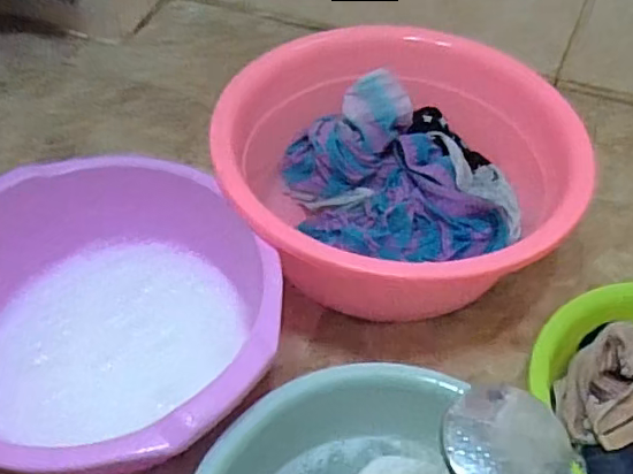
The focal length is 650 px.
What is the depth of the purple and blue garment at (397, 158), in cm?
92.8
